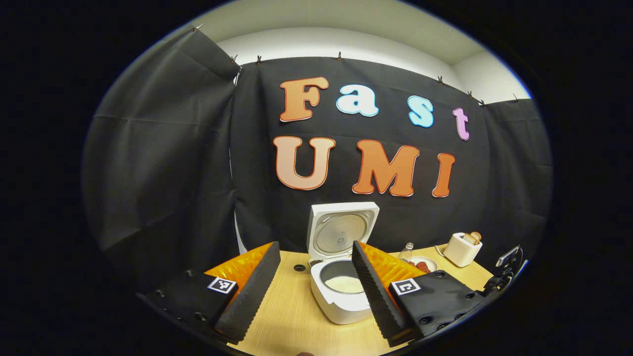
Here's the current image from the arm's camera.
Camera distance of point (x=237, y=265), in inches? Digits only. 3.7
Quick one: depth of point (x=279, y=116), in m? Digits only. 0.818
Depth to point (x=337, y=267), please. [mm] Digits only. 496
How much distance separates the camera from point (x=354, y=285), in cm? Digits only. 45.2
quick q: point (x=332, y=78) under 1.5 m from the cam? yes
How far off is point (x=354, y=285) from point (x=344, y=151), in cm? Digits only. 70.4
